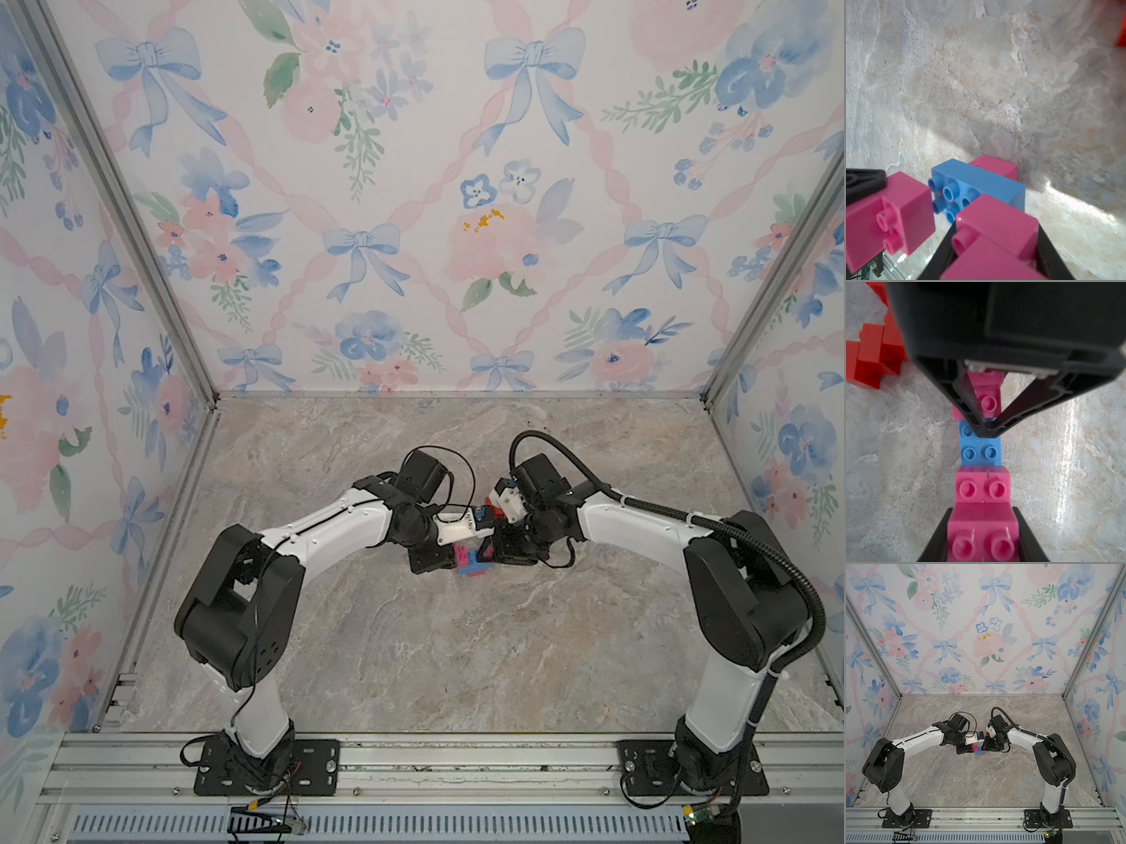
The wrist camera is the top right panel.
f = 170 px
Q: Does the pink brick at 882,219 lie on the left-hand or right-hand side of the gripper?
A: left
Q: I need to know whether the blue brick at 986,183 is less than 0.5 in from the hand's fingertips.
A: no
